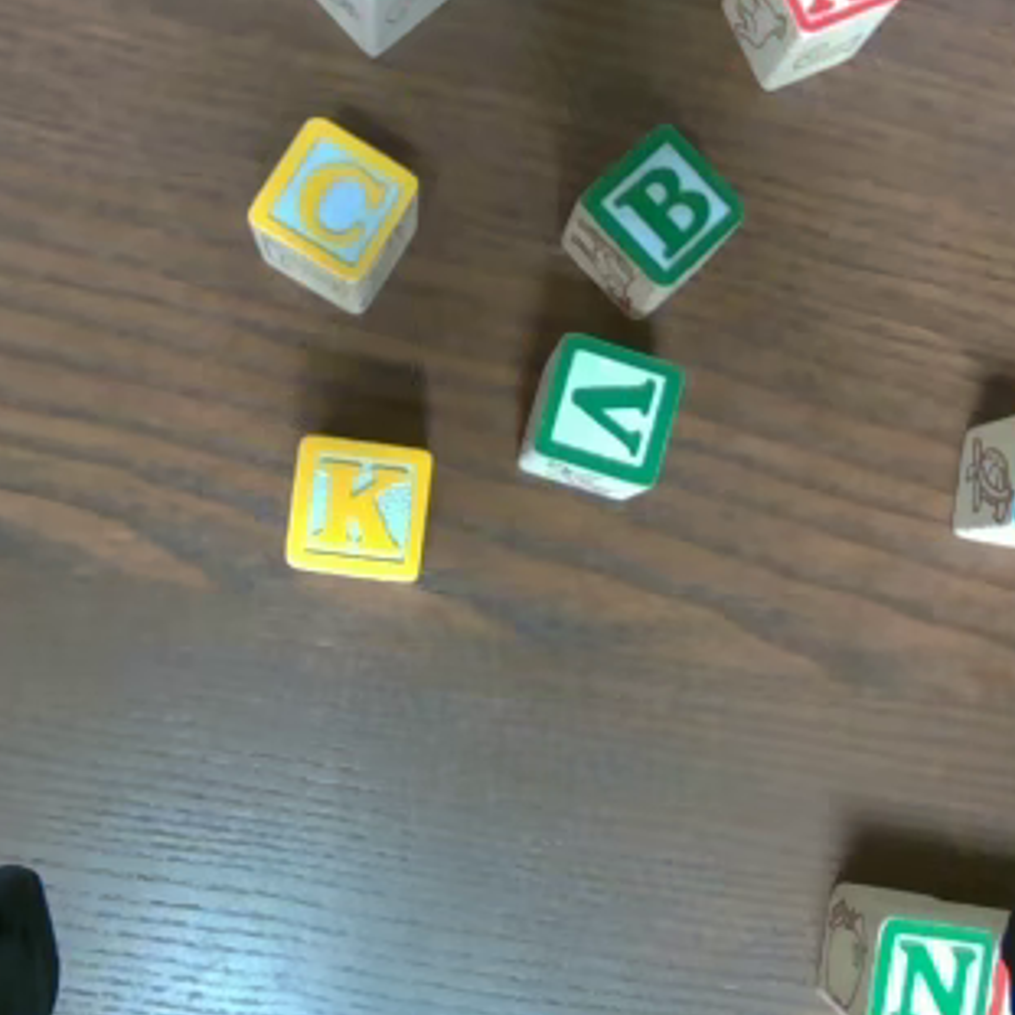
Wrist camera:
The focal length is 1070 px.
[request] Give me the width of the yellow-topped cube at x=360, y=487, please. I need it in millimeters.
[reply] It measures about 29mm.
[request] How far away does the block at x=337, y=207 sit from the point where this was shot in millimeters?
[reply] The camera is 243mm from the block at x=337, y=207.
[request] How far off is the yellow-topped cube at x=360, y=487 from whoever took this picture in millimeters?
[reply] Its depth is about 240mm.
